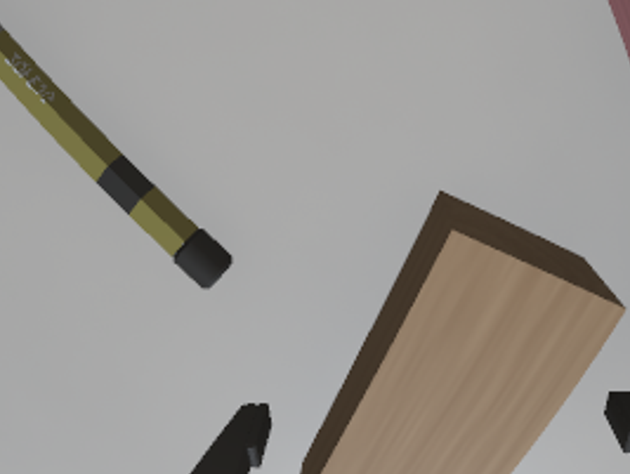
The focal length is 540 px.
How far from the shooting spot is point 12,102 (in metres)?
0.124

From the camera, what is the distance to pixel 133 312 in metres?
0.138

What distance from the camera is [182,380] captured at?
14.3 centimetres

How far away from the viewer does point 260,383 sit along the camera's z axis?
0.456 feet

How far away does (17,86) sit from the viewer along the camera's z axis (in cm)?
11.2

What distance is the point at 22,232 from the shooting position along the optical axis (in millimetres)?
135

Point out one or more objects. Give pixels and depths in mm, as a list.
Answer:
- block (449, 387): 100 mm
- pencil (88, 145): 114 mm

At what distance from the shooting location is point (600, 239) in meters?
0.113

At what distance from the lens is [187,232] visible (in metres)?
0.119
